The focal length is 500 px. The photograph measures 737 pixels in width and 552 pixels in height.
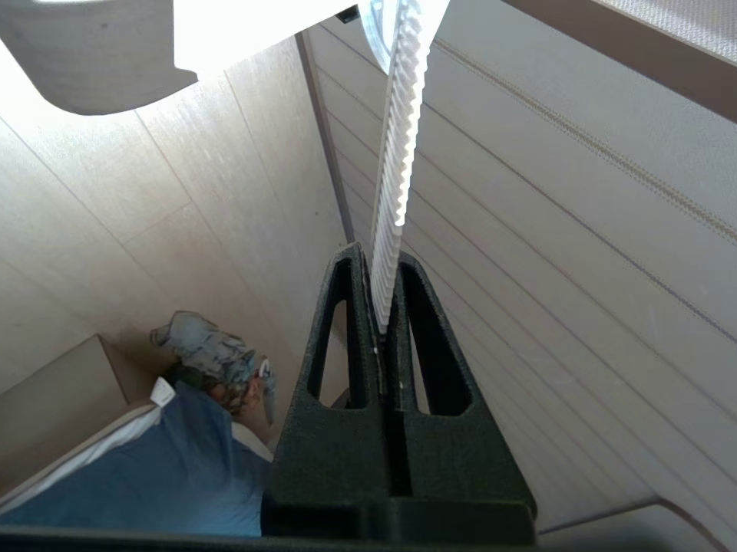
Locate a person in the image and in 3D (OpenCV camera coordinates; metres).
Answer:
(183, 430), at (-0.398, 0.332, 1.033)

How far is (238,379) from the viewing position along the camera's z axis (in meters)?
1.685

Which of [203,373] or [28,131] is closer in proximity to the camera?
[28,131]

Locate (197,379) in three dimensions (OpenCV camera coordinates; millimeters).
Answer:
(-554, 334, 1564)

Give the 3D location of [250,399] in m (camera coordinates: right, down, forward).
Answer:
(-0.439, 0.458, 1.813)

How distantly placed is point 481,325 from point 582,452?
0.335 m

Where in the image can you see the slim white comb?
[398, 139]

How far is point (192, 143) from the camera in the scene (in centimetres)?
105.4

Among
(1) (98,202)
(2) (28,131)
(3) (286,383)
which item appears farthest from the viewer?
(3) (286,383)

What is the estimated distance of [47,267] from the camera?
3.378ft

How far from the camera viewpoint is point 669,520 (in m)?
0.898

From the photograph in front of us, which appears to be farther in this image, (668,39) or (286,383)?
(286,383)

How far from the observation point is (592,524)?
121.8 centimetres

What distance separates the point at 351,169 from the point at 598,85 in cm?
78.2

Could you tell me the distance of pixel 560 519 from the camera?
4.901 feet

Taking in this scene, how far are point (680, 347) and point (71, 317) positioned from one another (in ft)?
4.017

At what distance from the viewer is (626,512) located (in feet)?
3.383

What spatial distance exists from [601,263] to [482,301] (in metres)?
0.398

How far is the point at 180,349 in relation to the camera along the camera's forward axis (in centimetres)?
145.2
